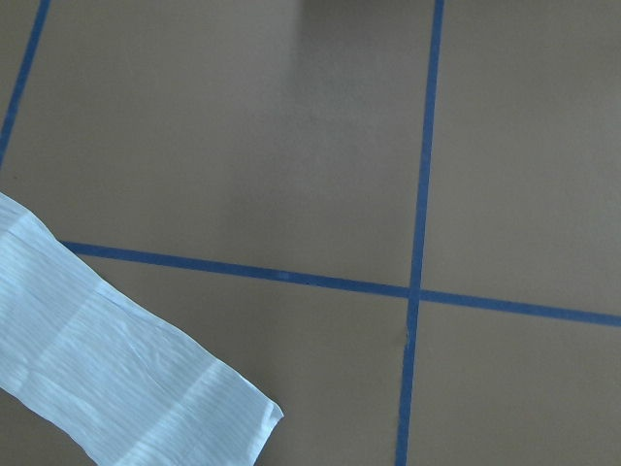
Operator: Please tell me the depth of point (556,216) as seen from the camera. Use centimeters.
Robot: 42.8 cm
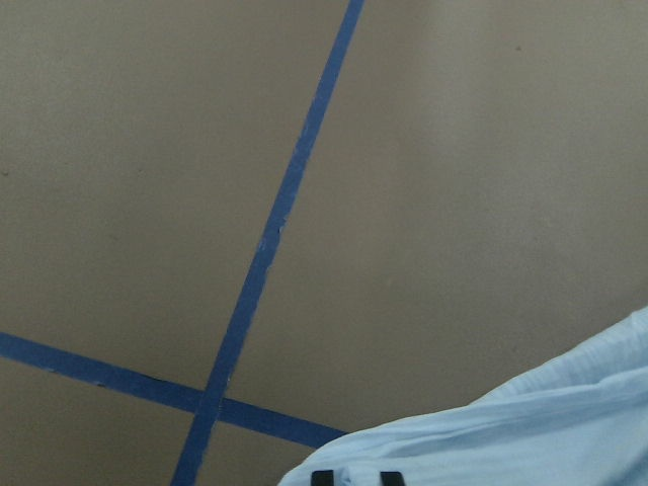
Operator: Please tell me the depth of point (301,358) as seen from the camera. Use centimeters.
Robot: 23.0 cm
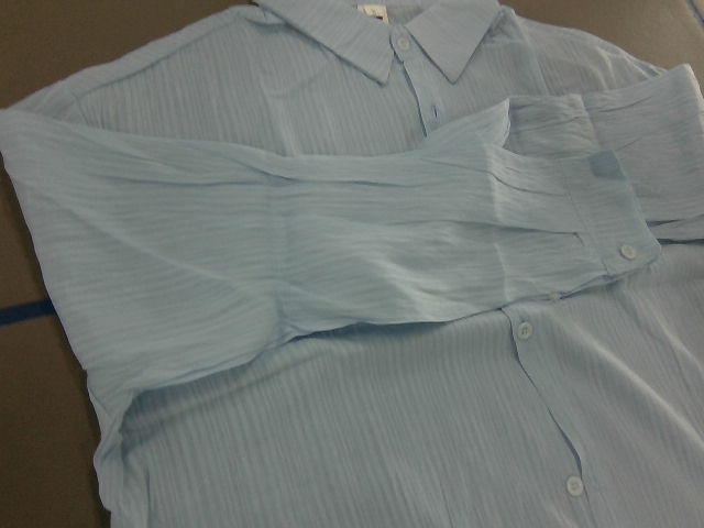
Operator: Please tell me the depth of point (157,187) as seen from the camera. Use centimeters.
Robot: 32.4 cm
